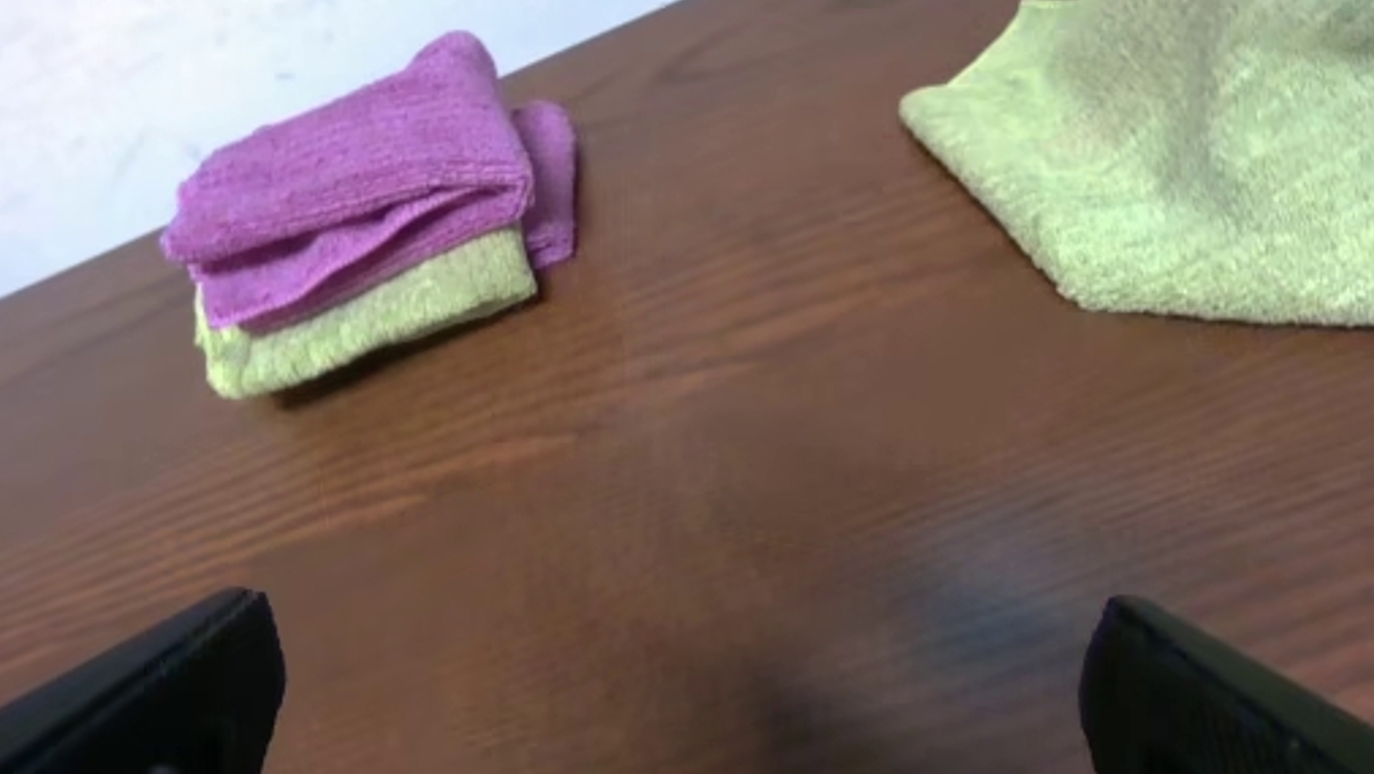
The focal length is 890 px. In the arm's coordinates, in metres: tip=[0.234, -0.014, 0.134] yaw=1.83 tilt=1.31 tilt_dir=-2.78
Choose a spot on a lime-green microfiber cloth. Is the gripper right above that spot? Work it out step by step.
Lime-green microfiber cloth: pixel (468, 283)
Spot straight below the gripper: below the picture
Offset right in the picture ≈ -0.132 m
Offset up in the picture ≈ 0.243 m
Picture right, in the arm's axes = (cos(yaw), sin(yaw)) = (cos(1.83), sin(1.83)) = (-0.256, 0.967)
Picture up, in the arm's axes = (-sin(yaw), cos(yaw)) = (-0.967, -0.256)
Move = offset right × picture right + offset up × picture up = -0.132 × (-0.256, 0.967) + 0.243 × (-0.967, -0.256) = (-0.201, -0.190) m
Target = tip + move = (0.234, -0.014) + (-0.201, -0.190) = (0.033, -0.204) m
Length of the move = √((-0.201)² + (-0.190)²) = 0.277 m
Lined up (within 0.02 m)? 0.277 ≥ 0.02, so no
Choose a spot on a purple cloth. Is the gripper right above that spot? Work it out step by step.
Purple cloth: pixel (373, 183)
Spot straight below the gripper: below the picture
Offset right in the picture ≈ -0.150 m
Offset up in the picture ≈ 0.253 m
Picture right, in the arm's axes = (cos(yaw), sin(yaw)) = (cos(1.83), sin(1.83)) = (-0.256, 0.967)
Picture up, in the arm's axes = (-sin(yaw), cos(yaw)) = (-0.967, -0.256)
Move = offset right × picture right + offset up × picture up = -0.150 × (-0.256, 0.967) + 0.253 × (-0.967, -0.256) = (-0.206, -0.210) m
Target = tip + move = (0.234, -0.014) + (-0.206, -0.210) = (0.028, -0.224) m
Length of the move = √((-0.206)² + (-0.210)²) = 0.294 m
Lined up (within 0.02 m)? 0.294 ≥ 0.02, so no
